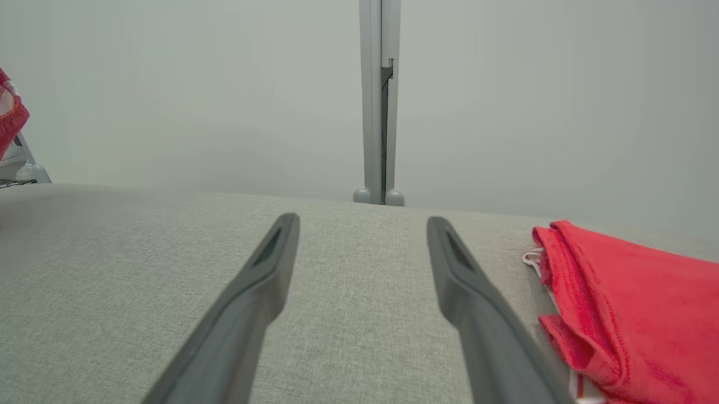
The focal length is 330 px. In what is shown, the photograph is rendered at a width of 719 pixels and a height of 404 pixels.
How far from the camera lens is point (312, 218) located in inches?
14.54

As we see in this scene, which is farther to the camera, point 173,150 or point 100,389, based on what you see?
point 173,150

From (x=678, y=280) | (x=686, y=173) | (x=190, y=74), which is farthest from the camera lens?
(x=190, y=74)

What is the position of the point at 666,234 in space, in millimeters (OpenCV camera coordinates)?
(341, 37, 343)

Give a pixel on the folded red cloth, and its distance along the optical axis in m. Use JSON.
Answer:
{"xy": [661, 329], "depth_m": 0.190}

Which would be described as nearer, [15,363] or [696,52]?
[15,363]

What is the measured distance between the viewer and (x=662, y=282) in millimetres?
226

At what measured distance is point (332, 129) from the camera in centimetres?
64.7

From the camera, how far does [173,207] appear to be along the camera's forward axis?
0.406 m

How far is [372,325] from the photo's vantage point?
228mm

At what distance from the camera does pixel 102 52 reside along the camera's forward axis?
27.08 inches

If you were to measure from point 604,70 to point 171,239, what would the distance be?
645mm

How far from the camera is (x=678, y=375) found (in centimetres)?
16.8

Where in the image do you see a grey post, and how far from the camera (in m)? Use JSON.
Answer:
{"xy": [374, 83], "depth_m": 0.591}

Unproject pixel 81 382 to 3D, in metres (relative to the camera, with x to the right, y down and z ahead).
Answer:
(-0.174, 0.113, 0.196)

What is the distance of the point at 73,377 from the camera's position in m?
0.198

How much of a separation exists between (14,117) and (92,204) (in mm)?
133

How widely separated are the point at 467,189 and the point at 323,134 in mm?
309

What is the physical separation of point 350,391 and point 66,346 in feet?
0.662
